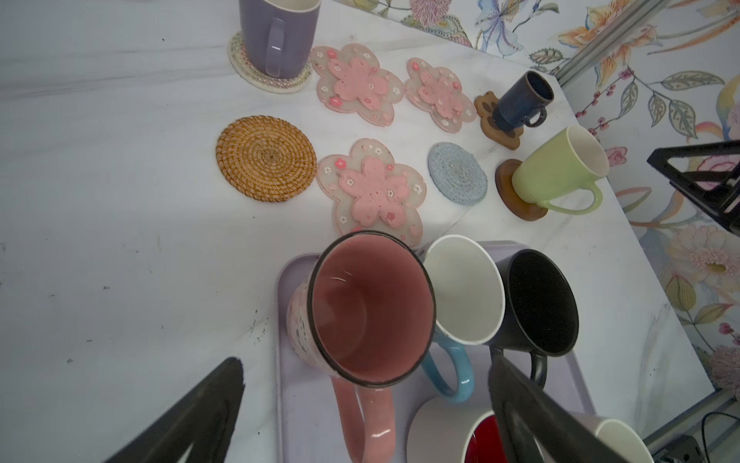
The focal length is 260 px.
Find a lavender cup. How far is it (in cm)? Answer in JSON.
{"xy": [278, 23], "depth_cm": 27.3}
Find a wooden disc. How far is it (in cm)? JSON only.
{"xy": [528, 211], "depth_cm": 43.4}
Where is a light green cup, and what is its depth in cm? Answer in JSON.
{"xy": [564, 168], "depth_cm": 36.4}
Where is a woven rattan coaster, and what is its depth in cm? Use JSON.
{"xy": [266, 156], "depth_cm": 29.8}
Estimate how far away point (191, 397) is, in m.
0.07
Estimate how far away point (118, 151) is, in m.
0.25
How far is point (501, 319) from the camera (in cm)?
20.8
